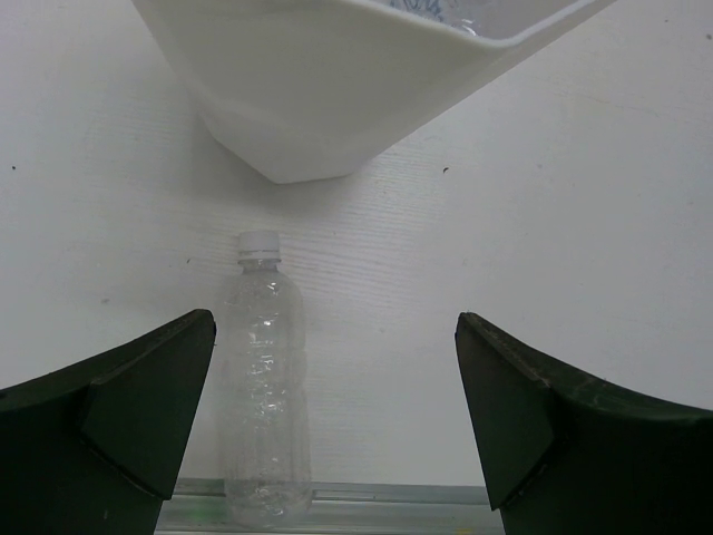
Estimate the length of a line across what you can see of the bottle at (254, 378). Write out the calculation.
Actual size ≈ 6.9 cm
Edge pixels: (219, 380), (305, 377)
Size in pixels = sqrt((305 - 219)^2 + (380 - 377)^2) = 86 px
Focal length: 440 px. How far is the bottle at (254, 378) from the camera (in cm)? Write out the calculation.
Depth = focal length * actual size / size in pixels = 440 * 6.9 / 86 = 35.3 cm
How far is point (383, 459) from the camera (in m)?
0.38
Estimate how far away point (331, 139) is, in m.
0.19
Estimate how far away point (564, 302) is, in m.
0.42
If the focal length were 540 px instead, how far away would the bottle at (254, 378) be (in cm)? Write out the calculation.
Depth = focal length * actual size / size in pixels = 540 * 6.9 / 86 = 43.3 cm
